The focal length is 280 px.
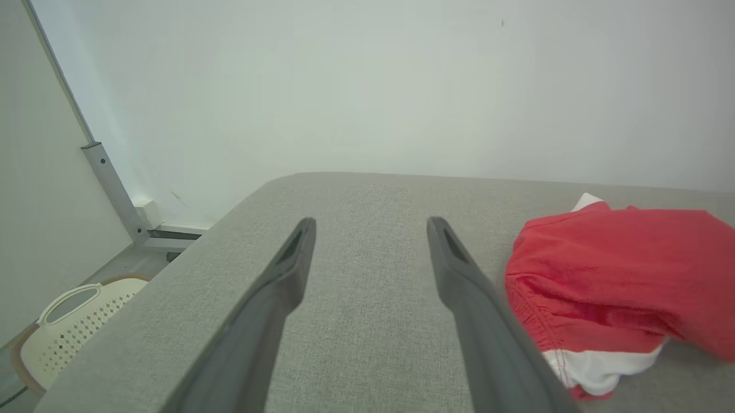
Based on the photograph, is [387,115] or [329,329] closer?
[329,329]

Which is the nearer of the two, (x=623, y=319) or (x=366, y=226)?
(x=623, y=319)

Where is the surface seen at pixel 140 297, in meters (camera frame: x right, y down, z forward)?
(-0.256, 0.085, 0.303)

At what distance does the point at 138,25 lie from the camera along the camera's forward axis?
2.007 feet

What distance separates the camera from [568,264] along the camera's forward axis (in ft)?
0.682

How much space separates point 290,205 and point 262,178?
382 mm

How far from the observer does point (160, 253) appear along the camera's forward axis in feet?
2.729

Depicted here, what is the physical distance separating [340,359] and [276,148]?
23.90 inches

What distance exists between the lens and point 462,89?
56.4 cm

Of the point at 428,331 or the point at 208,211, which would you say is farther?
the point at 208,211

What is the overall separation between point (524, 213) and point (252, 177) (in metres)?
0.665

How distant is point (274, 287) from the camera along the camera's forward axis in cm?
7.8

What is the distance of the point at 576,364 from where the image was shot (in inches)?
7.08

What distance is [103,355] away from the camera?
242mm

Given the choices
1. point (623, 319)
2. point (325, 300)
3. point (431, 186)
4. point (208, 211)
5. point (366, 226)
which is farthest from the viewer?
point (208, 211)

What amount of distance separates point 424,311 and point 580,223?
0.495ft

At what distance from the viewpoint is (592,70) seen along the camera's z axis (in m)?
0.508

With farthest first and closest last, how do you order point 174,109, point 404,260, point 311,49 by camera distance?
point 174,109
point 311,49
point 404,260

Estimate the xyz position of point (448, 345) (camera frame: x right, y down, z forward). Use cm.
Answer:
(6.1, 9.8, 22.0)

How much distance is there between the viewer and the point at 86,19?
24.40 inches

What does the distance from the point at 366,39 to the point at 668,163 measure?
671 millimetres

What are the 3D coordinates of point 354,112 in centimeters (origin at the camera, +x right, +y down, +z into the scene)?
(-3.6, -24.3, 62.6)

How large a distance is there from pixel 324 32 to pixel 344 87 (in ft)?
0.358
